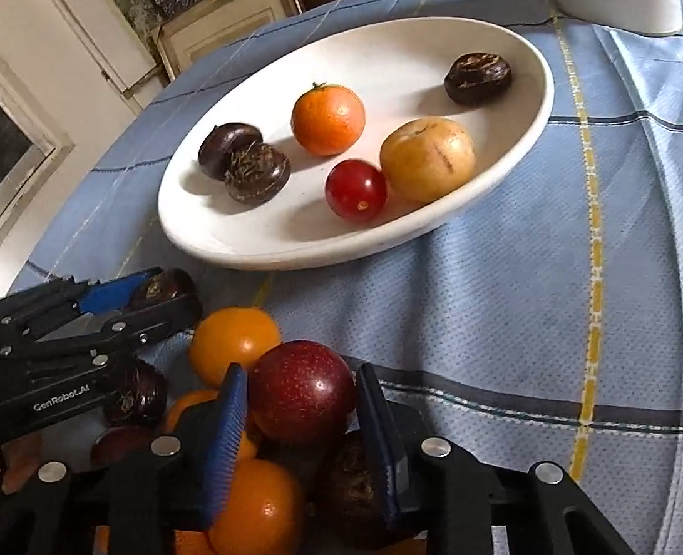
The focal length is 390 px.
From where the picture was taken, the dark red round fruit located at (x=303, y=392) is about 11.3 centimetres away.
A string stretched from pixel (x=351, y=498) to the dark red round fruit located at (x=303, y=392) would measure 3.6 centimetres.
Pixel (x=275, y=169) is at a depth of 21.0 centimetres.
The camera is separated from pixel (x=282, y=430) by 11.3 centimetres.
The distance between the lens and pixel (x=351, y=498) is 10.0 centimetres.
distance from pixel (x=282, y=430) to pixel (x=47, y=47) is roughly 152.1 centimetres
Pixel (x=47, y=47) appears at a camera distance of 87.2 centimetres.
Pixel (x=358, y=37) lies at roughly 28.6 centimetres from the camera.
